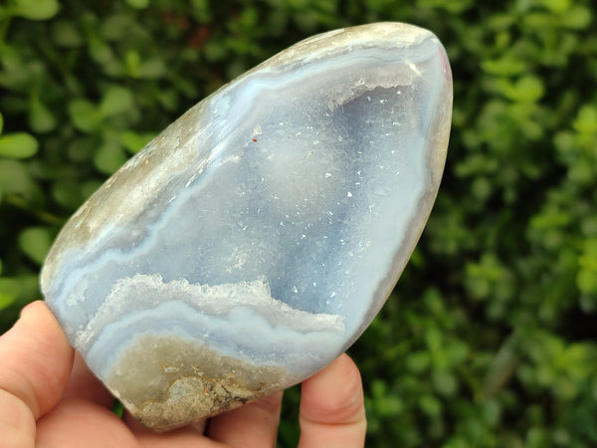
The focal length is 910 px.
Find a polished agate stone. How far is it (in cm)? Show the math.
Position in the image: (259, 226)
Edge pixels: (98, 375), (444, 53)
Apparent span = √((444 - 98)² + (375 - 53)²) = 473 px
True span ≈ 11.3 cm
Distance from the camera = focal length · true span / apparent span = 910 · 11.3 / 473 = 21.7 cm
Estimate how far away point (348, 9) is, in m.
0.309
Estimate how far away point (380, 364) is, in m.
0.308
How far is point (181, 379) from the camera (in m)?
0.220
